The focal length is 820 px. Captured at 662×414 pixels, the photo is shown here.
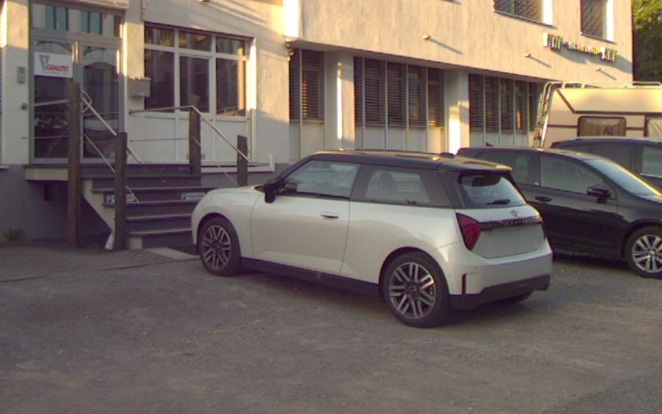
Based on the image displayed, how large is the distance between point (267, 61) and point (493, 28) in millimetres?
9276

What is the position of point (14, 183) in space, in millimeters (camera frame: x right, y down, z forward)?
(-4919, -323, 12155)

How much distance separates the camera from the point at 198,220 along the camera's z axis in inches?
364

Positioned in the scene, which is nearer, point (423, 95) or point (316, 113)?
point (316, 113)

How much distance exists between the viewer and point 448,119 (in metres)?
23.6

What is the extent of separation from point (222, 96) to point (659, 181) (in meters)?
8.34

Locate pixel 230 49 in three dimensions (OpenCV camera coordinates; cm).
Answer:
(-224, -338, 1799)

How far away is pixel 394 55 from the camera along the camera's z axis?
21.0 metres

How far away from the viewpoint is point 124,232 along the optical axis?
1063 centimetres

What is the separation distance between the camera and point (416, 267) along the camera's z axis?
750 cm

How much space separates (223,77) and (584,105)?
717 centimetres

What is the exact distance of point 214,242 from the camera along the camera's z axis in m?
9.07

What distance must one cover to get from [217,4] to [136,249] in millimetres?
6834

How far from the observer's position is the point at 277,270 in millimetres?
8916

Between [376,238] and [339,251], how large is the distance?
1.53 feet

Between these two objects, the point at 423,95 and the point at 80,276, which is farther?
the point at 423,95

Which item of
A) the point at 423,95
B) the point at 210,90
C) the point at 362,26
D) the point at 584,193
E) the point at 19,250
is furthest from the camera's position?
the point at 423,95

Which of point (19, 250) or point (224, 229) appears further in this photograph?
point (19, 250)

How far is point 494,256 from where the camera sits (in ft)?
24.0

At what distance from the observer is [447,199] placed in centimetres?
747

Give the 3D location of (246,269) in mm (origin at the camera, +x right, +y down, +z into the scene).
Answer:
(-962, 670, 9212)

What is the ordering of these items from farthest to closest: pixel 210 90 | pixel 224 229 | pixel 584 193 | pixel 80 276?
pixel 210 90, pixel 584 193, pixel 224 229, pixel 80 276

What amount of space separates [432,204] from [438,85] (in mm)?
16877
